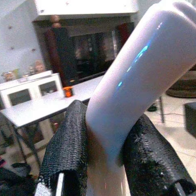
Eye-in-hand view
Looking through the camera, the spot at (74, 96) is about one hundred eighteen centimetres away.
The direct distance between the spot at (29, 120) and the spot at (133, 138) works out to ninety-five centimetres.
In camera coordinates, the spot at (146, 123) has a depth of seven centimetres.
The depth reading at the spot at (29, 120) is ninety-two centimetres.
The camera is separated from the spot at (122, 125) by seven centimetres.
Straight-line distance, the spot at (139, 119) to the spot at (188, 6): five centimetres.
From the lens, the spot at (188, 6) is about six centimetres away.
